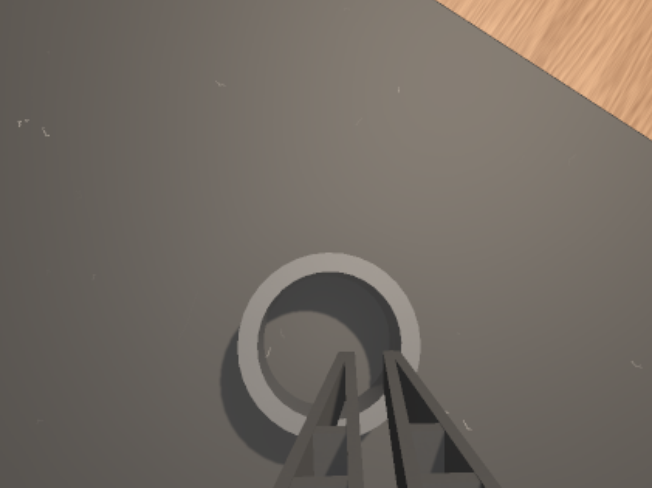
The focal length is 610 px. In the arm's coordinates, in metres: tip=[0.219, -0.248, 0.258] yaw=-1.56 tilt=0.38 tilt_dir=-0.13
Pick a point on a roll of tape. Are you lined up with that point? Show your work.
Roll of tape: pixel (248, 346)
Going straight down, the gripper lands at: (328, 327)
Error right in the picture ≈ -0.043 m
Error up in the picture ≈ -0.007 m
Picture right, in the arm's axes = (cos(yaw), sin(yaw)) = (cos(-1.56), sin(-1.56)) = (0.011, -1.000)
Picture up, in the arm's axes = (-sin(yaw), cos(yaw)) = (1.000, 0.011)
Move = error right × picture right + error up × picture up = -0.043 × (0.011, -1.000) + (-0.007) × (1.000, 0.011) = (-0.007, 0.043) m
Goal = tip + move = (0.219, -0.248) + (-0.007, 0.043) = (0.212, -0.205) m
Distance to move = √((-0.007)² + 0.043²) = 0.044 m
Lined up (within 0.02 m)? 0.044 ≥ 0.02, so no
